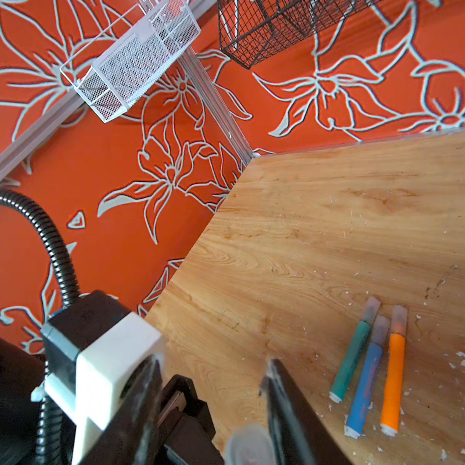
Prompt: Taking x to grow rightward, would the offset dx = x_object - x_centre for the pen cap seen at column 399, row 320 be positive or negative?
Response: positive

Prompt: If the image were cropped to keep only x >= width / 2, would the pen cap seen at column 399, row 320 be cut out?
Response: no

